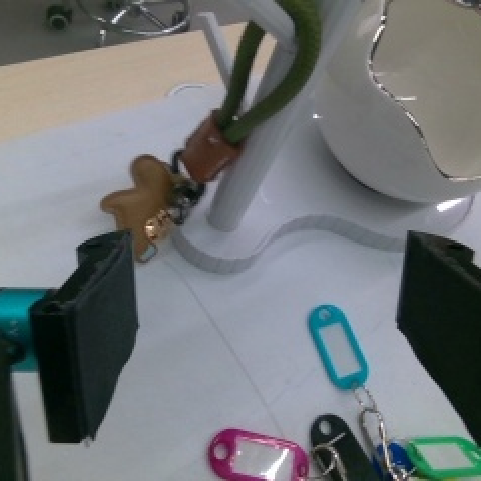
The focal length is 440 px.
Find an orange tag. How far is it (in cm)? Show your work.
Location: (209, 155)
Edge pixels: (194, 135), (225, 166)
Apparent size = √((225 - 194)² + (166 - 135)²) = 44 px
Physical size ≈ 2.0 cm
Distance from the camera = focal length × physical size / apparent size = 440 × 2.0 / 44 = 20.0 cm
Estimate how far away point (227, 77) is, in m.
0.18
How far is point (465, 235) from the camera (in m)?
0.32
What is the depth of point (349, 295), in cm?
26.3
